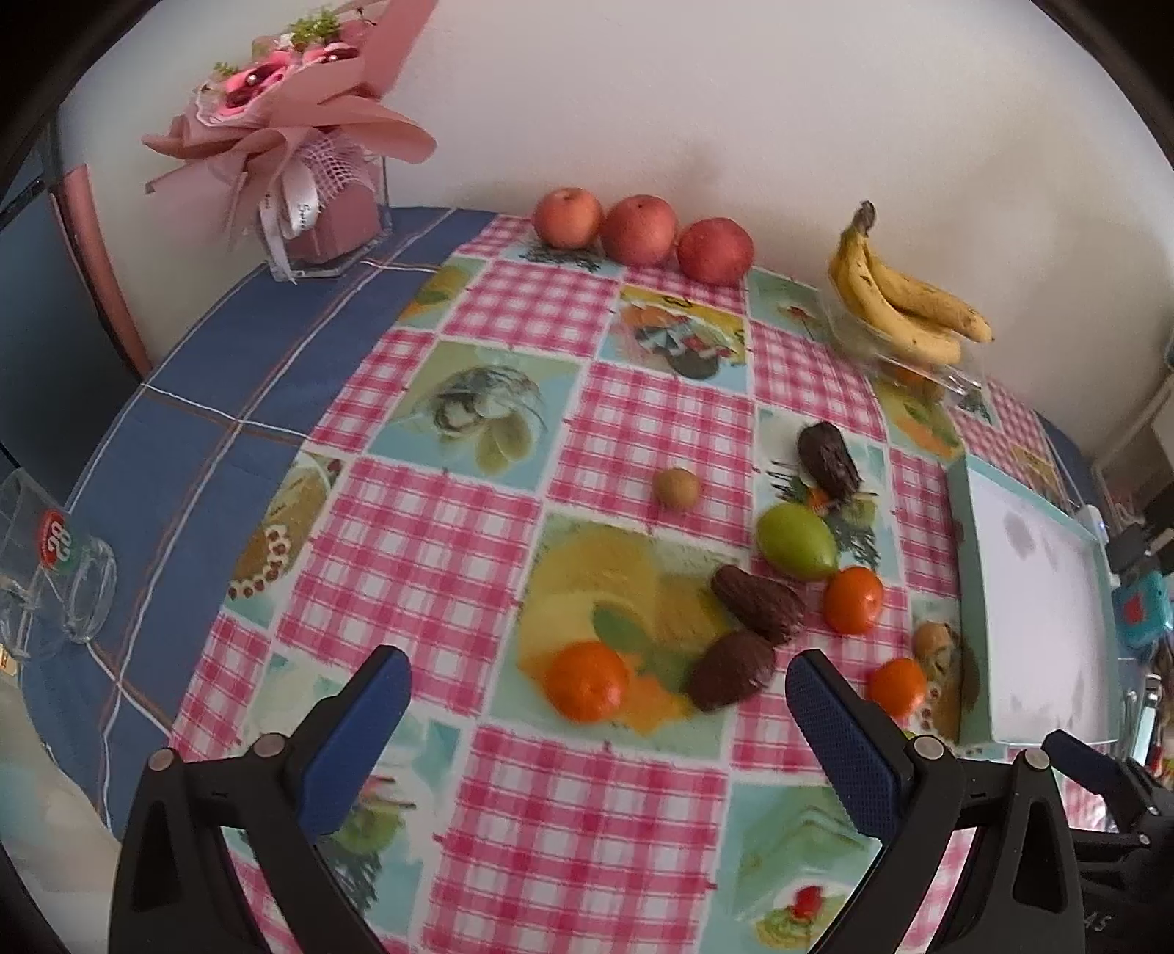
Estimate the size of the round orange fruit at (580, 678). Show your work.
True span ≈ 3.5 cm
Edge pixels: (550, 663), (623, 700)
Span in the image = sqrt((623 - 550)^2 + (700 - 663)^2) = 82 px
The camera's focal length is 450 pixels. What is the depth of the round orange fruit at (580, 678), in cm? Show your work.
Depth = focal length * true span / span in the image = 450 * 3.5 / 82 = 19.2 cm
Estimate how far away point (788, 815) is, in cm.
17.4
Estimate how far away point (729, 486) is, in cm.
27.2
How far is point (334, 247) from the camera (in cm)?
34.0
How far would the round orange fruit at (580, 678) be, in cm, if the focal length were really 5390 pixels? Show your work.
Depth = focal length * true span / span in the image = 5390 * 3.5 / 82 = 230.1 cm
